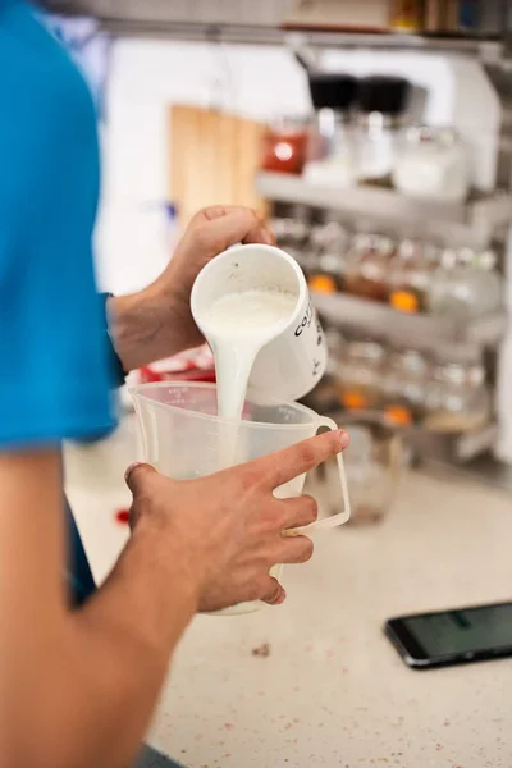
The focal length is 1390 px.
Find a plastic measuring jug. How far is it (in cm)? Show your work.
Position in the image: (202, 435)
Opposite edges: (133, 400), (346, 489)
Span in pixels = sqrt((346 - 133)**2 + (489 - 400)**2) = 231 px
True span ~ 16.5 cm
Distance from the camera = focal length * true span / span in pixels = 1390 * 16.5 / 231 = 99.3 cm
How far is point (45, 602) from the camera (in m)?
0.79
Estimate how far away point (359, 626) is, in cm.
118.4
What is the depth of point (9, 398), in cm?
77.7
